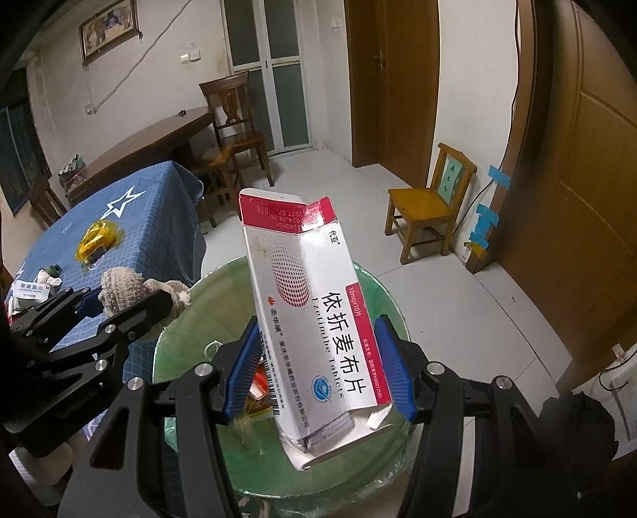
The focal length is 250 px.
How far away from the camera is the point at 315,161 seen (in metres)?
2.064

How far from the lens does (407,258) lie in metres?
1.086

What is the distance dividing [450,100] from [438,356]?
3.443 ft

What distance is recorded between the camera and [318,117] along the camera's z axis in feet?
6.675

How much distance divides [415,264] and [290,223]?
42.59 inches

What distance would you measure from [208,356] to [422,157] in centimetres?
156.9

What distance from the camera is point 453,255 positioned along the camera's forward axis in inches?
43.81

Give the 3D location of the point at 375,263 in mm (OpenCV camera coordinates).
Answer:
(254, -4, 1140)

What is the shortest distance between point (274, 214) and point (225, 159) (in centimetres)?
141.1

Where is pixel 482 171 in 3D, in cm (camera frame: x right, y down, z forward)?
(65.5, -37.8, 78.5)

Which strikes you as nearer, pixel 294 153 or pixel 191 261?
pixel 191 261

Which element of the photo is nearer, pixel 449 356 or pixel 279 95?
pixel 449 356

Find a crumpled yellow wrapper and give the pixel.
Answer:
[98, 237]

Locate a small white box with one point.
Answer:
(30, 291)

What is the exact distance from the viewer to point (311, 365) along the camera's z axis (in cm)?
8.9

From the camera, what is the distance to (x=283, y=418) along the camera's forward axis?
75 millimetres

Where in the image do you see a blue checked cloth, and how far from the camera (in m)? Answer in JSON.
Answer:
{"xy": [159, 223], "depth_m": 0.356}

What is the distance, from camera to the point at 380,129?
1652mm

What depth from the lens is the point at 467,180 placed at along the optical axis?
2.693ft

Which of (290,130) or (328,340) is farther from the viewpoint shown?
(290,130)
